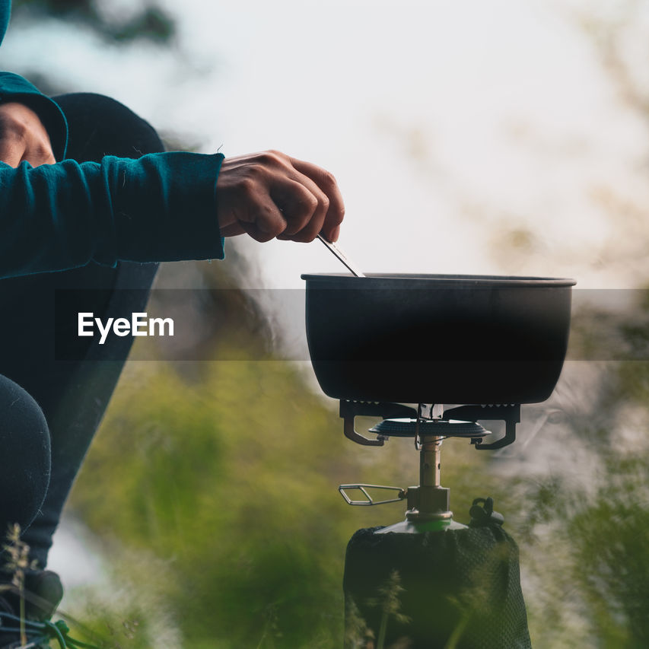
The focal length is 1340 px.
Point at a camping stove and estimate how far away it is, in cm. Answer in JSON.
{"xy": [429, 448], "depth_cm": 92.8}
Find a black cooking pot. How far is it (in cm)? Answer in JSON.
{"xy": [437, 336], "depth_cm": 85.2}
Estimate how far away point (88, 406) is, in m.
1.09
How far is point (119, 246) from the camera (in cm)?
80.5
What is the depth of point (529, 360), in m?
0.86
